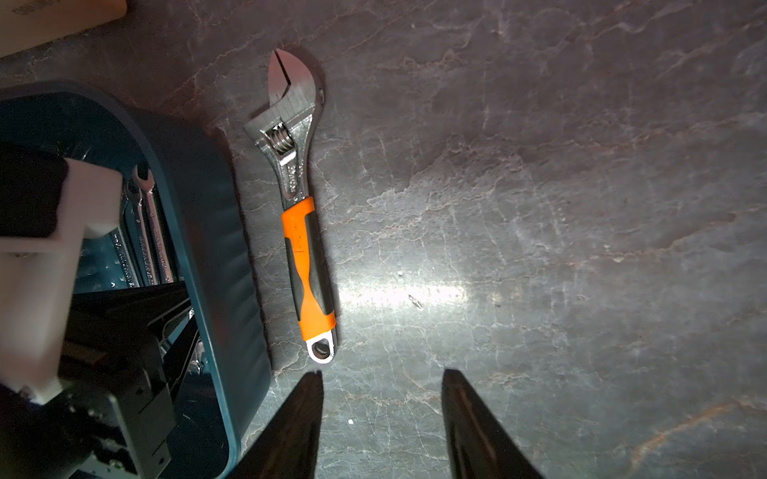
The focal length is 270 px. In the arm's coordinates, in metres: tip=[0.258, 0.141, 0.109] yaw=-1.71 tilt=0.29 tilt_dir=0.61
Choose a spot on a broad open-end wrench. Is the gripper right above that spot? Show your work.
Broad open-end wrench: pixel (281, 130)
Where the gripper would land: (408, 275)
Offset right in the picture ~ -0.082 m
Offset up in the picture ~ 0.089 m
Picture right, in the arm's axes = (cos(yaw), sin(yaw)) = (cos(-1.71), sin(-1.71)) = (-0.139, -0.990)
Picture up, in the arm's axes = (-sin(yaw), cos(yaw)) = (0.990, -0.139)
Move = offset right * picture right + offset up * picture up = -0.082 * (-0.139, -0.990) + 0.089 * (0.990, -0.139) = (0.100, 0.069) m
Target = tip + move = (0.258, 0.141) + (0.100, 0.069) = (0.358, 0.210) m
Distance to move = sqrt(0.100**2 + 0.069**2) = 0.121 m
Lined up (within 0.02 m)? 0.121 >= 0.02, so no
